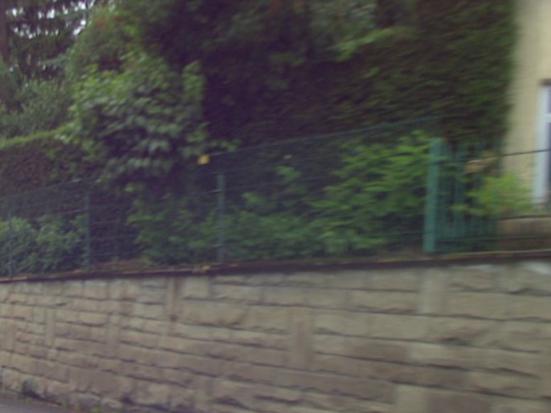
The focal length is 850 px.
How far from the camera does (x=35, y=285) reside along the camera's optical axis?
39.7 ft

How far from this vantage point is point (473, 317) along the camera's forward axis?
26.7 feet

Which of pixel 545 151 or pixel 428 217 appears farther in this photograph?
pixel 428 217

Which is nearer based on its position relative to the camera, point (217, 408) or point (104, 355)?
point (217, 408)

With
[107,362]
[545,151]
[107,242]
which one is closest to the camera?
[545,151]

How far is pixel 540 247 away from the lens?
797 centimetres

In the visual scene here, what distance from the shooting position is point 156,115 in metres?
9.77

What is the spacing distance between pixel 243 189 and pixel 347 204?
165cm

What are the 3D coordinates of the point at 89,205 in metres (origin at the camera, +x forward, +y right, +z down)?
(11.14, -2.43, -0.04)

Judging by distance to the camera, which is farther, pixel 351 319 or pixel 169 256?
pixel 169 256

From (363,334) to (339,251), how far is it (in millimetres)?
818

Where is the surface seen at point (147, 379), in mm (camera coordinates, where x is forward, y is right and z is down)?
(10287, -1527, 2053)

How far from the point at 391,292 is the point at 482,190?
137 centimetres

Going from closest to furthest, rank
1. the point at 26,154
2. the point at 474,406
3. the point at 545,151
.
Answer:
1. the point at 474,406
2. the point at 545,151
3. the point at 26,154

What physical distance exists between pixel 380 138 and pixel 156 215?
2.70 m

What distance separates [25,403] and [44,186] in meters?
3.62

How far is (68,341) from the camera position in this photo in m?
11.4

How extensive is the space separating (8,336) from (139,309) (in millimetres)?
3121

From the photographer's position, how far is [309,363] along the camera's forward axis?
8965 mm

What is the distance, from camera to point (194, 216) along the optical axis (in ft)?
33.4

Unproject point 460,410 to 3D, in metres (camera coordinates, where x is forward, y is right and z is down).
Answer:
(8.09, 1.59, 1.78)

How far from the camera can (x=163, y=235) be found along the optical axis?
34.5ft

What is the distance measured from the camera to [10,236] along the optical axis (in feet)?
42.8
